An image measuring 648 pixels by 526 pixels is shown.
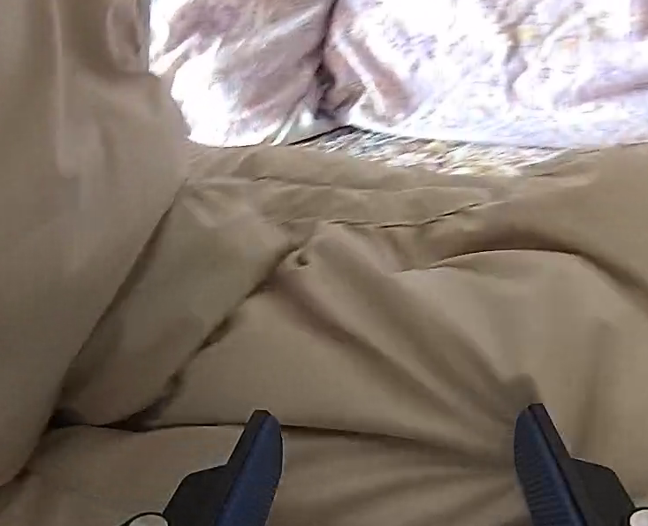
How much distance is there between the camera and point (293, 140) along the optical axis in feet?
1.35

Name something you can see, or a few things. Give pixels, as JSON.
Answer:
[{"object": "jacket", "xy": [401, 327]}]

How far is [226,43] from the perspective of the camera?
40.1 centimetres

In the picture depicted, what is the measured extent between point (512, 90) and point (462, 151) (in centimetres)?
5.6

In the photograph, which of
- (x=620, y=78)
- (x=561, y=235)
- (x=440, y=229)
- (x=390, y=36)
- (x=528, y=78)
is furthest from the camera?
(x=390, y=36)

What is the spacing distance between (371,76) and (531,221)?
254mm

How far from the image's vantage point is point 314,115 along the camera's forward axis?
1.343 ft

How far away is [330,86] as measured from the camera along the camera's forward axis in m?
0.41

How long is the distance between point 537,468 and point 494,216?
105 mm

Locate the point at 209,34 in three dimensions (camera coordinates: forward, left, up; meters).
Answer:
(0.403, 0.095, 0.182)

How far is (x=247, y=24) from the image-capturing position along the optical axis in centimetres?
39.9

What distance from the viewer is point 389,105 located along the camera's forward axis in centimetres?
39.0

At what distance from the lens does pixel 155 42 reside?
0.41 meters

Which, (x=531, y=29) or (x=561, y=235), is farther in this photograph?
(x=531, y=29)

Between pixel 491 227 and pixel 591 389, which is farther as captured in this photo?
pixel 491 227

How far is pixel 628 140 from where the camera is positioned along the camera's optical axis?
0.31 metres

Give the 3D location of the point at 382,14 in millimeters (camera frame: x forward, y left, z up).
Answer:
(376, -39, 186)

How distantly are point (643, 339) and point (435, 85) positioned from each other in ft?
0.93
